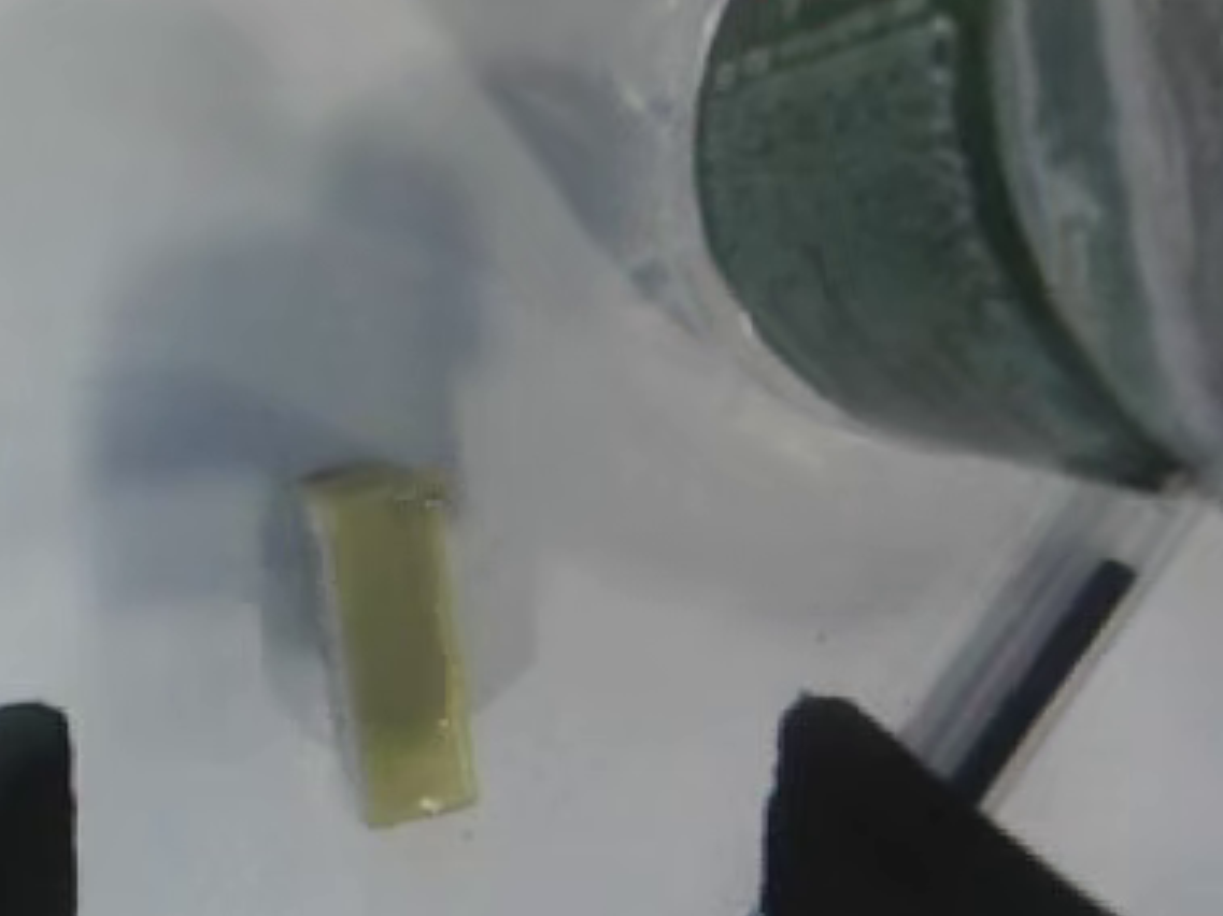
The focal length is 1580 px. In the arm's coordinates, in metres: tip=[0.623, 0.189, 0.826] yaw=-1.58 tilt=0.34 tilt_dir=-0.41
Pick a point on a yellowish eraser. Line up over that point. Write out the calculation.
Yellowish eraser: at (398, 643)
Where the gripper would land: (377, 715)
Offset right in the picture: about 0.002 m
Offset up in the picture: about 0.007 m
Picture right, in the arm's axes = (cos(yaw), sin(yaw)) = (cos(-1.58), sin(-1.58)) = (-0.009, -1.000)
Picture up, in the arm's axes = (-sin(yaw), cos(yaw)) = (1.000, -0.009)
Move = offset right * picture right + offset up * picture up = 0.002 * (-0.009, -1.000) + 0.007 * (1.000, -0.009) = (0.007, -0.002) m
Target = tip + move = (0.623, 0.189) + (0.007, -0.002) = (0.630, 0.187) m
Distance to move = sqrt(0.007^2 + (-0.002)^2) = 0.007 m
Lined up before the move (within 0.02 m)? 0.007 < 0.02, so yes
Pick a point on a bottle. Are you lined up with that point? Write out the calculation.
Bottle: at (1037, 127)
Where the gripper would land: (377, 715)
Offset right in the picture: about 0.029 m
Offset up in the picture: about 0.049 m
Picture right, in the arm's axes = (cos(yaw), sin(yaw)) = (cos(-1.58), sin(-1.58)) = (-0.009, -1.000)
Picture up, in the arm's axes = (-sin(yaw), cos(yaw)) = (1.000, -0.009)
Move = offset right * picture right + offset up * picture up = 0.029 * (-0.009, -1.000) + 0.049 * (1.000, -0.009) = (0.049, -0.029) m
Target = tip + move = (0.623, 0.189) + (0.049, -0.029) = (0.672, 0.160) m
Distance to move = sqrt(0.049^2 + (-0.029)^2) = 0.057 m
Lined up (within 0.02 m)? 0.057 >= 0.02, so no
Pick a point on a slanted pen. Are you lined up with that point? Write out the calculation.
Slanted pen: at (979, 711)
Where the gripper would land: (377, 715)
Offset right in the picture: about 0.070 m
Offset up in the picture: about -0.006 m
Picture right, in the arm's axes = (cos(yaw), sin(yaw)) = (cos(-1.58), sin(-1.58)) = (-0.009, -1.000)
Picture up, in the arm's axes = (-sin(yaw), cos(yaw)) = (1.000, -0.009)
Move = offset right * picture right + offset up * picture up = 0.070 * (-0.009, -1.000) + (-0.006) * (1.000, -0.009) = (-0.007, -0.070) m
Target = tip + move = (0.623, 0.189) + (-0.007, -0.070) = (0.616, 0.119) m
Distance to move = sqrt((-0.007)^2 + (-0.070)^2) = 0.070 m
Lined up (within 0.02 m)? 0.070 >= 0.02, so no
